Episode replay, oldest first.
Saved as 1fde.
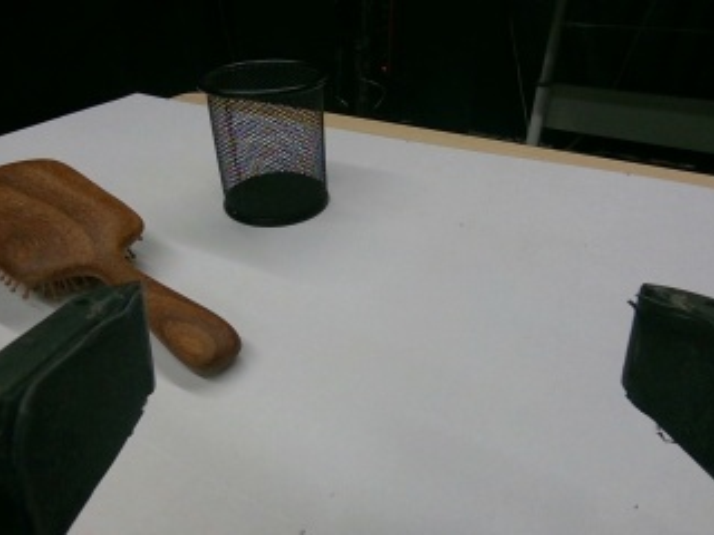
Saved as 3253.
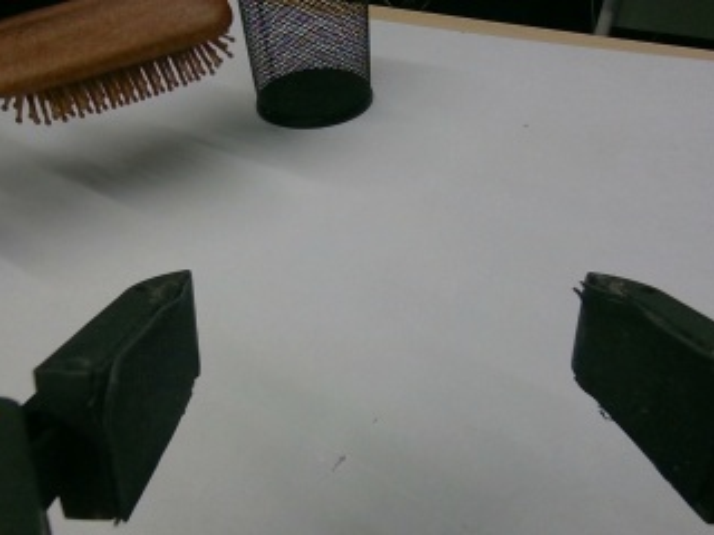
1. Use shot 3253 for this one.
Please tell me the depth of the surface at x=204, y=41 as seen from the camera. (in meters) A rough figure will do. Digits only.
0.26
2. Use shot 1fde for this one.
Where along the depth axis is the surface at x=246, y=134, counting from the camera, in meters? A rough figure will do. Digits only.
0.32
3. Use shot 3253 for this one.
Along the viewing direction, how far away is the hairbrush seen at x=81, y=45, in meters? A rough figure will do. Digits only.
0.24
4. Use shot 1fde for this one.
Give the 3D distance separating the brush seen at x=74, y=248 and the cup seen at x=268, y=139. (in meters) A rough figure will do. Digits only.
0.13
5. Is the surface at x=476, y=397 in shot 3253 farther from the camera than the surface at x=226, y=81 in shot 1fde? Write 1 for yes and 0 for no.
0
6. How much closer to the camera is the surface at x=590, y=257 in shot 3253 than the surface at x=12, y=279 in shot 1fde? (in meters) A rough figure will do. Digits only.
0.04
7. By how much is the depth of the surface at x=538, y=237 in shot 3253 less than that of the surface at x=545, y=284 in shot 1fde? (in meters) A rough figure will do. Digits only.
0.06
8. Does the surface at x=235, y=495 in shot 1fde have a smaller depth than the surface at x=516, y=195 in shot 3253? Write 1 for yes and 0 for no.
1
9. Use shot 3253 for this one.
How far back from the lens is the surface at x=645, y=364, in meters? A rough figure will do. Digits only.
0.08
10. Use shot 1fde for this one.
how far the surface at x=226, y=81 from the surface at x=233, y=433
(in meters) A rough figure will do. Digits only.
0.25
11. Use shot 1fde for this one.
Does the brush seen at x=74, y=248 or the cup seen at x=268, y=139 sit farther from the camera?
cup
